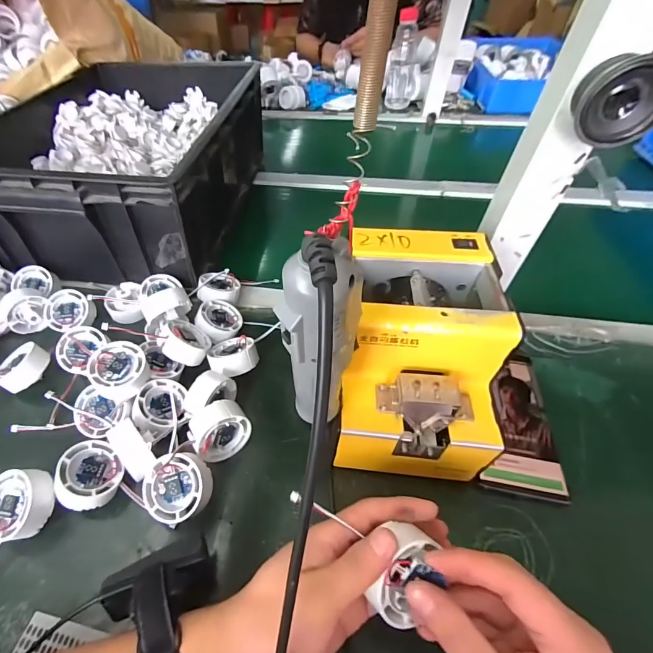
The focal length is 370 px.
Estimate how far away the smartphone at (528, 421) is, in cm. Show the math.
Edges: (518, 356), (560, 502)
Physical span across the line of sight ≈ 15.3 cm
Apparent span = sqrt((560 - 518)^2 + (502 - 356)^2) = 152 px
Depth = focal length * physical span / apparent span = 370 * 15.3 / 152 = 37.2 cm
